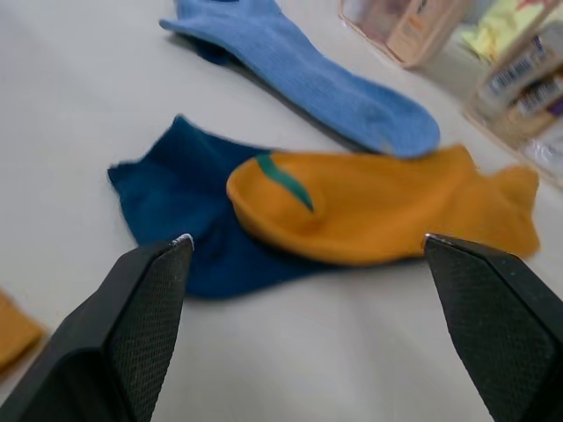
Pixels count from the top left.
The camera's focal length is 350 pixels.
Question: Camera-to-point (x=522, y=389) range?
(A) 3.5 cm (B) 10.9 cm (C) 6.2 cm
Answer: C

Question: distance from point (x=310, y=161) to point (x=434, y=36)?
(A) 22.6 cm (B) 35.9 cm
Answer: A

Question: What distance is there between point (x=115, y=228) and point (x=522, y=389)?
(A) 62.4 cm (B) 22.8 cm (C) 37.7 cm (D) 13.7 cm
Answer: D

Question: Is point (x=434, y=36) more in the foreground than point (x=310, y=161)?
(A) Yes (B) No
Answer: B

